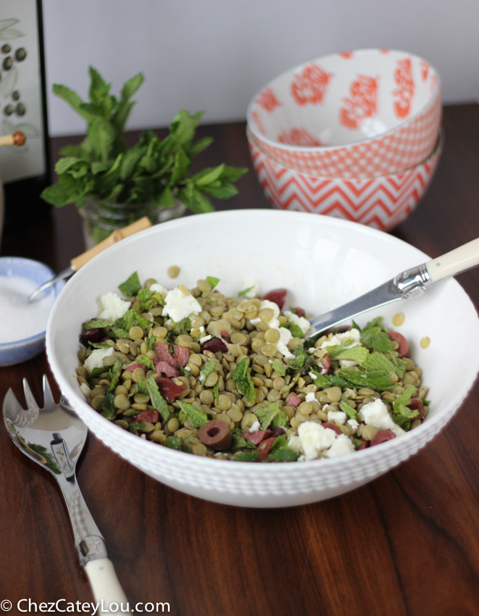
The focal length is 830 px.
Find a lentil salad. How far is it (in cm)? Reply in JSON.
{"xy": [245, 374], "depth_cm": 51.6}
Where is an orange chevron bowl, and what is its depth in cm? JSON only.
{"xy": [346, 192], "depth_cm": 60.6}
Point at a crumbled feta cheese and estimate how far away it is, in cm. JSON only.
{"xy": [379, 417], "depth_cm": 48.3}
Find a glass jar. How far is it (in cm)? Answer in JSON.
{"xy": [121, 217], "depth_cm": 61.4}
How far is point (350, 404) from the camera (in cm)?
49.8
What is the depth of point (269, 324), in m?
0.544
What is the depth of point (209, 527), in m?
0.479
